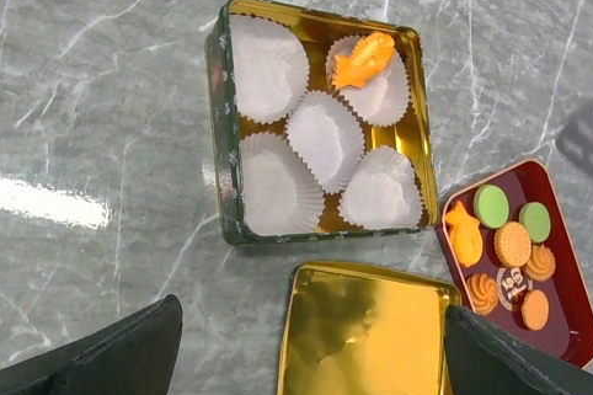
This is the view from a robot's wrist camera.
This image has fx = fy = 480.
Operator: distance from camera to the round orange cookie at (x=513, y=243)? No need to be exact. Reply in plain English.
Robot: From the lens, the round orange cookie at (x=513, y=243) is about 50cm away.
Operator: Is the tool tip left of the round orange cookie at (x=513, y=243)? True or false?
Robot: True.
